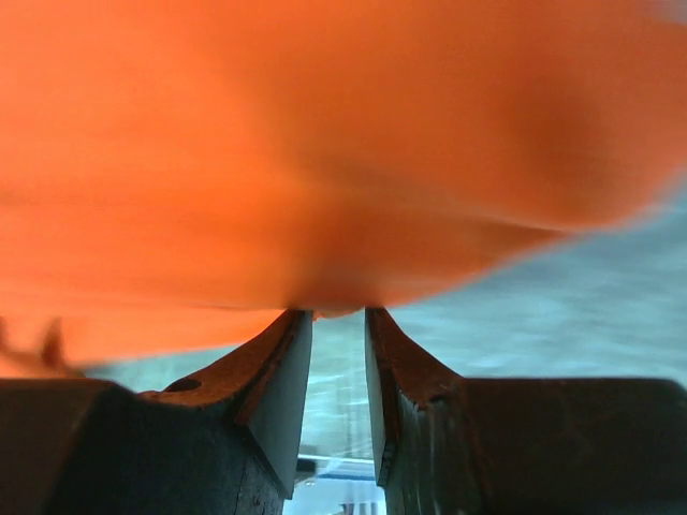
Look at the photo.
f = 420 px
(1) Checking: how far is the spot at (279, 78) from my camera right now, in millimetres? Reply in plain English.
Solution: In camera coordinates, the spot at (279, 78) has a depth of 91 mm.
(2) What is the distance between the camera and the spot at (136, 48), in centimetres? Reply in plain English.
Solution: The spot at (136, 48) is at a depth of 8.5 cm.
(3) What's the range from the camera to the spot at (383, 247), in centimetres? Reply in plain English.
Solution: From the viewpoint of this photo, the spot at (383, 247) is 13.0 cm away.
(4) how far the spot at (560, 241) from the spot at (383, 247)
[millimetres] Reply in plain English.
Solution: Measured in 3D, the distance from the spot at (560, 241) to the spot at (383, 247) is 54 mm.
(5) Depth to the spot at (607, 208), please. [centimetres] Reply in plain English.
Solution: The range from the camera to the spot at (607, 208) is 11.7 cm.
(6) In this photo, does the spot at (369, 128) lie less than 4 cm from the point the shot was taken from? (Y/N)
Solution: N
